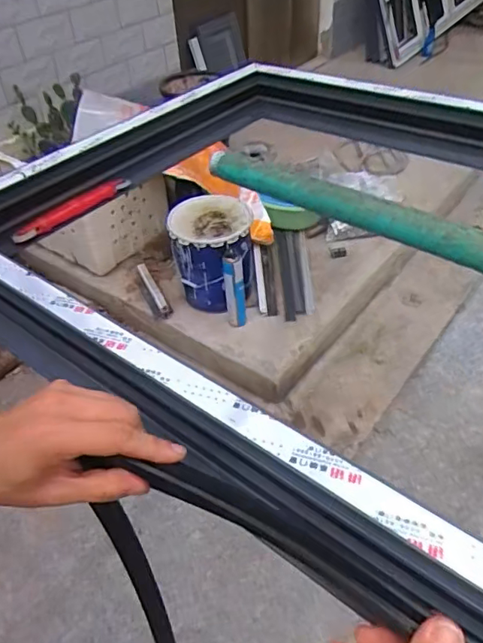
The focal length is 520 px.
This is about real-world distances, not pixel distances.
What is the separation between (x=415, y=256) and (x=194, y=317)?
99.9 cm

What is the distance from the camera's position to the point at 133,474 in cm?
35.0

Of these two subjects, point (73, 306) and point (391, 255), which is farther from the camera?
point (391, 255)

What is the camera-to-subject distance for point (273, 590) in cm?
138.2

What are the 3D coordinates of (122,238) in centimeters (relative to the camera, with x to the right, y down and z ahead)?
(-48.1, -33.5, 209.6)

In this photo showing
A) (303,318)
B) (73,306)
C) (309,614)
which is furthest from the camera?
(303,318)

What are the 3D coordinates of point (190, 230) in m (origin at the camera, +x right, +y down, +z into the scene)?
(-0.175, -0.313, 1.781)

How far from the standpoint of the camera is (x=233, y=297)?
70.68 inches

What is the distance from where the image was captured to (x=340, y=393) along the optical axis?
1.797 meters

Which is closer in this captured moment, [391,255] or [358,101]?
[358,101]

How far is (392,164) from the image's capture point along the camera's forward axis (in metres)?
2.545

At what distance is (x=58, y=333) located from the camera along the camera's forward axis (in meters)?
0.487

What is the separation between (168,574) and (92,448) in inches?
49.36

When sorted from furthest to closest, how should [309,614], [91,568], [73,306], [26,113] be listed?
[26,113] > [91,568] > [309,614] > [73,306]

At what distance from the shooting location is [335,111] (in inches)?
35.22

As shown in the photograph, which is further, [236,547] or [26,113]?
[26,113]

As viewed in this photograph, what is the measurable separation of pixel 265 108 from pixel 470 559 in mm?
833

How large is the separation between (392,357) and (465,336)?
30.5 centimetres

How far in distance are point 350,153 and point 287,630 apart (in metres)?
2.215

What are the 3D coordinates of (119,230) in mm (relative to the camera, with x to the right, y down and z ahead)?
(-484, -361, 2057)

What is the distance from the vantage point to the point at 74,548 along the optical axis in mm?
1517

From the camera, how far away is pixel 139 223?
2.231 metres

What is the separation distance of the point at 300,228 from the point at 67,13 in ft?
5.031
